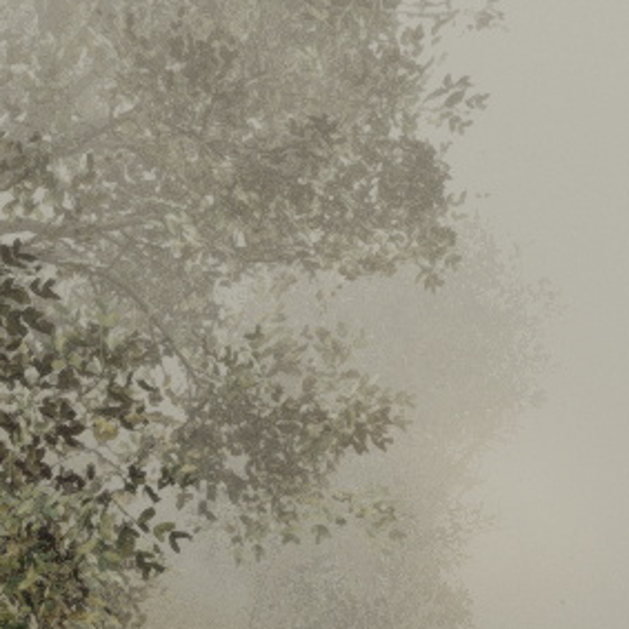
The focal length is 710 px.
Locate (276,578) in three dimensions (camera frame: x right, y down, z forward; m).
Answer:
(-1.46, 9.67, 24.98)

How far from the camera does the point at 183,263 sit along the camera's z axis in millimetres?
11017

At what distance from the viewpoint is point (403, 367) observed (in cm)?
2637

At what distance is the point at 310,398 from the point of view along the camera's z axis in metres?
10.5

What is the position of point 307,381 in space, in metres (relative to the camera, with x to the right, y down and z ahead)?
(-0.17, 1.04, 10.66)

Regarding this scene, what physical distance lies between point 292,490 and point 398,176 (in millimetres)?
4395

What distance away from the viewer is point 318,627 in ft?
69.7

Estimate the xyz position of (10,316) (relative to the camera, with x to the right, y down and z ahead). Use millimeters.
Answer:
(-2680, 29, 5908)

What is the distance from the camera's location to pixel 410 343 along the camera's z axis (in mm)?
26414

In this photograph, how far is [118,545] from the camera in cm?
602

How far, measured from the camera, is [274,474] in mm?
9216
